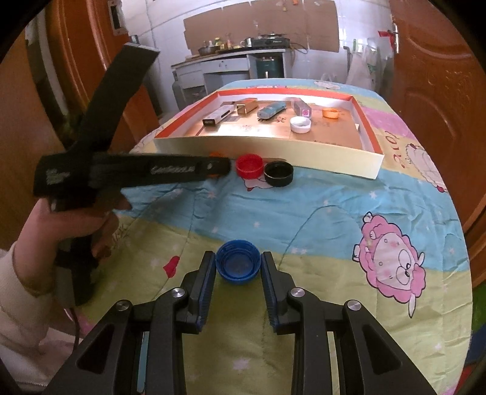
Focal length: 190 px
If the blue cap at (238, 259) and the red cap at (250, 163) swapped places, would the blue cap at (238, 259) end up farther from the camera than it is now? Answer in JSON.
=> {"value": "yes"}
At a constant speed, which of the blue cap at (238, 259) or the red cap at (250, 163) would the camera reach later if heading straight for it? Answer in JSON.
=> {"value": "the red cap"}
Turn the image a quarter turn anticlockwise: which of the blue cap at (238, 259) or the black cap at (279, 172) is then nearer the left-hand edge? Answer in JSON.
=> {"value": "the black cap"}
